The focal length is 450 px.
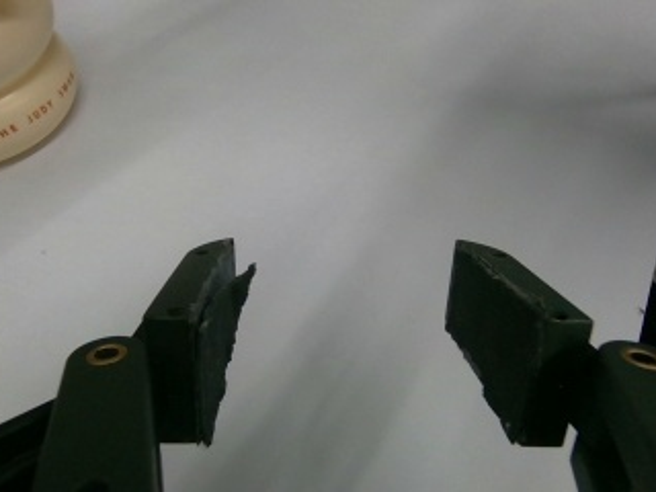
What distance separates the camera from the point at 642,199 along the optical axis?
249 mm

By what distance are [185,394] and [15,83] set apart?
18.1 centimetres

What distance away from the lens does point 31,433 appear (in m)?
0.061

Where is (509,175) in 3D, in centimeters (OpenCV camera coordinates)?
(9.7, -3.8, 24.4)

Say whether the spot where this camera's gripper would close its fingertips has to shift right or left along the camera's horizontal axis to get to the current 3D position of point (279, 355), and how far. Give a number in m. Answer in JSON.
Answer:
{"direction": "left", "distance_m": 0.022}

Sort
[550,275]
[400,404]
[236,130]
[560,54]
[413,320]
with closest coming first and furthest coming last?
[400,404]
[413,320]
[550,275]
[236,130]
[560,54]

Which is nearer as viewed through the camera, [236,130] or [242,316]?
[242,316]

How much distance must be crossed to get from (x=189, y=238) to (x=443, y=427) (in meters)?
0.128

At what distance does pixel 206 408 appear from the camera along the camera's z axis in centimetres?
7.3

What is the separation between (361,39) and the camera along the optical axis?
0.295m

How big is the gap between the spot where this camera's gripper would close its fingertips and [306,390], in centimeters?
7.0

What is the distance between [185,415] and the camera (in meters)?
0.071

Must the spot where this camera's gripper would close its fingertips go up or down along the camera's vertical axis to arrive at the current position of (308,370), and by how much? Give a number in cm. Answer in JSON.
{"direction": "down", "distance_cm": 4.0}

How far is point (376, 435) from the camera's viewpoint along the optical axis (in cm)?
16.0

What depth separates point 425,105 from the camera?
26.7 cm

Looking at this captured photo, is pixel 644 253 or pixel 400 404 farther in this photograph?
pixel 644 253

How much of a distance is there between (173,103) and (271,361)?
0.501 feet

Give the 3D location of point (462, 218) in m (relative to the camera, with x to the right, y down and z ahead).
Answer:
(0.066, -0.014, 0.223)

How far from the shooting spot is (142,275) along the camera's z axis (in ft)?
0.591

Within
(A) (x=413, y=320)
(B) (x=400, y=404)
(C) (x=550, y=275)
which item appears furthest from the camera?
(C) (x=550, y=275)

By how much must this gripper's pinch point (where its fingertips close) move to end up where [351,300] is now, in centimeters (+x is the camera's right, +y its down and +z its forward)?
(0.6, 1.5, 7.4)

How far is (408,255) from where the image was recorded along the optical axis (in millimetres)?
206

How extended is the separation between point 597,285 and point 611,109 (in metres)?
0.145

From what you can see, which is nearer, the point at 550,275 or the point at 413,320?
the point at 413,320

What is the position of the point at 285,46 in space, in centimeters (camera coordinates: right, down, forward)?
(-2.7, -12.7, 28.0)
